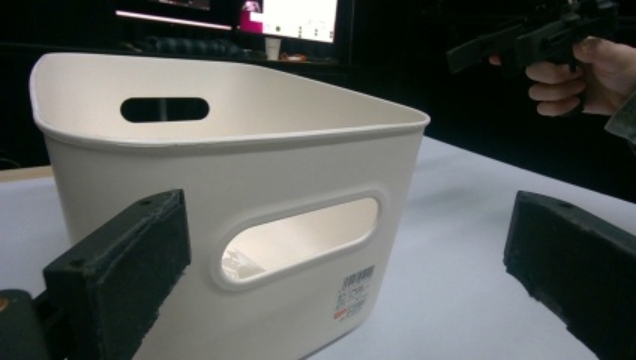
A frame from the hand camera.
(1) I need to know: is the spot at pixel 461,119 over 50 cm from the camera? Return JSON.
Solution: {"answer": true}
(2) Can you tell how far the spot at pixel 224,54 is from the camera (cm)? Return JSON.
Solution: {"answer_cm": 106.7}
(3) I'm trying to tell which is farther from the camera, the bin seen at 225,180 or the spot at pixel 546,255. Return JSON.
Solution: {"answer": "bin seen at 225,180"}
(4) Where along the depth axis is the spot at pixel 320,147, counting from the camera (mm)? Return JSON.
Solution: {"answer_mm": 138}
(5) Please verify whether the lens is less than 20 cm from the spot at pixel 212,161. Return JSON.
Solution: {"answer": true}
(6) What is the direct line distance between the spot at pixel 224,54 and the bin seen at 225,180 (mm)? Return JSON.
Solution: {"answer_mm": 1071}
